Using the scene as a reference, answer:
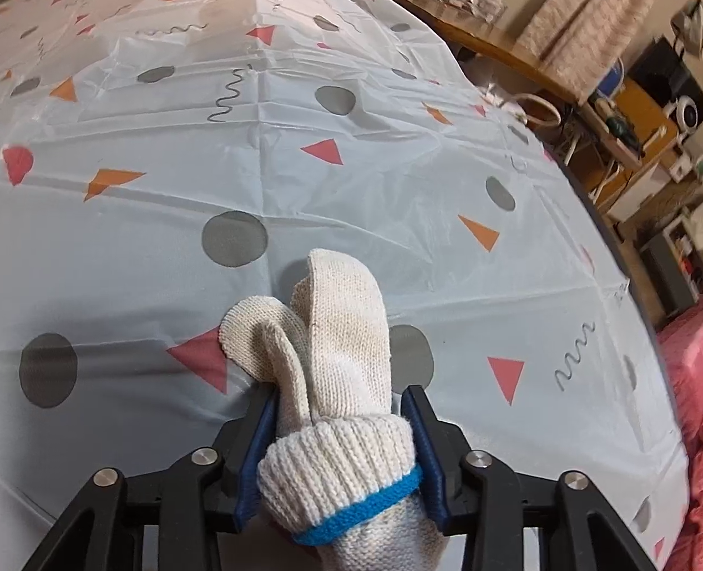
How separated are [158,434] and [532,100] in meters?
0.966

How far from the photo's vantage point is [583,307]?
21.1 cm

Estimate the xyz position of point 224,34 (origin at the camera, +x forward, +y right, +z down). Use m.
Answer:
(0.213, -0.103, -0.212)

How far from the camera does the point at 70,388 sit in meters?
0.091

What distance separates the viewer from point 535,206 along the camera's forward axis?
0.828ft

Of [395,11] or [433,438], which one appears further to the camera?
[395,11]

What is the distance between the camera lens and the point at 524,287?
197 millimetres

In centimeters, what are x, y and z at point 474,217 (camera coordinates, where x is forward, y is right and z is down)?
(21.3, 8.1, -4.6)

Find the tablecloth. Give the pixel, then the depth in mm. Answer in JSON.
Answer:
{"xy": [127, 248], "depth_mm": 127}

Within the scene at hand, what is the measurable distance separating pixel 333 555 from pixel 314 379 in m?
0.050

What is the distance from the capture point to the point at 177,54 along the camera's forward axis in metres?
0.200

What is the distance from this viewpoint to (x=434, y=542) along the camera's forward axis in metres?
0.067

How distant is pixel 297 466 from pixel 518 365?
0.138 metres

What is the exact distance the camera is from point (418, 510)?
70 mm

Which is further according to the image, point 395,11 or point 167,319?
point 395,11

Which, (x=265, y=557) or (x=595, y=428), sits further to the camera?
(x=595, y=428)

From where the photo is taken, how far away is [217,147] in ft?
0.556

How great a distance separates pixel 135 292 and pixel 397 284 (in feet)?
0.388
